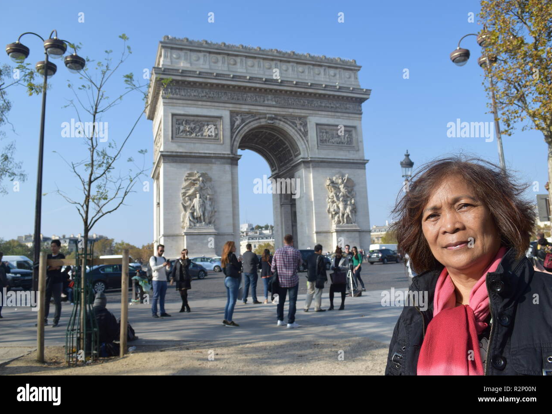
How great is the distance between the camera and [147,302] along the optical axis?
1356cm

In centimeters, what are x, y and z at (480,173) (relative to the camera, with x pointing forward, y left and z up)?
(178, -86, 14)

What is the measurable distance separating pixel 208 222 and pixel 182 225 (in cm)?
173

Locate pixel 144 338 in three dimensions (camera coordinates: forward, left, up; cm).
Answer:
(725, 224, -224)

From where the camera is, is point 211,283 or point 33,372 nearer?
point 33,372

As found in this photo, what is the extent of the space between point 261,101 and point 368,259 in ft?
46.3

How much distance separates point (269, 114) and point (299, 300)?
2102 cm

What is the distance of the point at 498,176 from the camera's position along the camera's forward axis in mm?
1797

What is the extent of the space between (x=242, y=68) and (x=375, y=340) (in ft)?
91.0

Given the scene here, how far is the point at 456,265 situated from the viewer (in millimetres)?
1645

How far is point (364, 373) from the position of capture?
4.82 m

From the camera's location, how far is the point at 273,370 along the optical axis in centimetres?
502

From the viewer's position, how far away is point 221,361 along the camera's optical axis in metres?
5.50

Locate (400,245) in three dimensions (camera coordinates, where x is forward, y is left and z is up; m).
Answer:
(2.13, -0.62, -0.19)

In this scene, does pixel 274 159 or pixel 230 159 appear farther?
pixel 274 159

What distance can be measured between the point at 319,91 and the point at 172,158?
40.2ft

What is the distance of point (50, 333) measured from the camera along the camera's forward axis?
327 inches

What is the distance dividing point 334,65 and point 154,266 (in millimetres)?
28089

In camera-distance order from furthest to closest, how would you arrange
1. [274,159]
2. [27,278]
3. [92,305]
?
[274,159] > [27,278] > [92,305]

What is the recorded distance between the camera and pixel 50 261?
6416mm

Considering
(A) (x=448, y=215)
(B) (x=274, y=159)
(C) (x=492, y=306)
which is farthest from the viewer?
(B) (x=274, y=159)

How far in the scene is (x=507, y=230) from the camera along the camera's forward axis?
1663mm

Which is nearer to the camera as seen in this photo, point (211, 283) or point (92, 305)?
point (92, 305)
